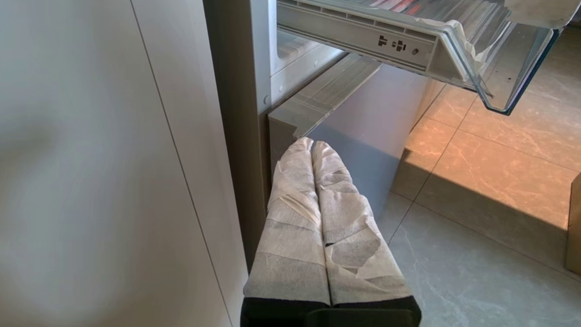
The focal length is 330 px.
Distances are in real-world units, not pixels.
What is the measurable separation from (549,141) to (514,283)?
32.50 inches

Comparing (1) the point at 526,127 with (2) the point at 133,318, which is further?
(1) the point at 526,127

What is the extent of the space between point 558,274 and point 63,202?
136.5 cm

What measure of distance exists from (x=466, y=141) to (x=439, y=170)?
26.2 cm

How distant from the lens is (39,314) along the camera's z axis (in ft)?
0.914

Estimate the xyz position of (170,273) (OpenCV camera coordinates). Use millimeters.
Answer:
(-137, 125, 361)

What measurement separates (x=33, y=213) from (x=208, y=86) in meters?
0.171

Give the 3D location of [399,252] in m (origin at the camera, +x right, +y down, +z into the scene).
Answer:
(0.371, 0.306, 1.110)

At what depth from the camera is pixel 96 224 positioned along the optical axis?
0.841 feet

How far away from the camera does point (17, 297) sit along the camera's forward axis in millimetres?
254

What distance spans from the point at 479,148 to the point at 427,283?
2.481 feet

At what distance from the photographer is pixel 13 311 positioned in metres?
0.261

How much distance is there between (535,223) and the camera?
3.914 feet

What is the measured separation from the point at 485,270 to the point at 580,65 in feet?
5.521

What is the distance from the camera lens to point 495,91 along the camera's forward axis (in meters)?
0.303

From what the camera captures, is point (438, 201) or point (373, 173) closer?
point (373, 173)

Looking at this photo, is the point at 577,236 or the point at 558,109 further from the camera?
the point at 558,109

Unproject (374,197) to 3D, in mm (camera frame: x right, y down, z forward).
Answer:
(234, 95, 909)

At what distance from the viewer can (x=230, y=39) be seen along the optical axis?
312 millimetres

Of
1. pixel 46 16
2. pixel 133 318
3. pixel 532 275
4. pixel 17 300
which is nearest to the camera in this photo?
pixel 46 16

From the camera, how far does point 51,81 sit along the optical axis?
18.3 centimetres

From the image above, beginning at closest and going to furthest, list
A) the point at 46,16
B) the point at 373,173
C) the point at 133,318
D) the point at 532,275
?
1. the point at 46,16
2. the point at 133,318
3. the point at 373,173
4. the point at 532,275

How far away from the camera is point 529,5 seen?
24.0cm
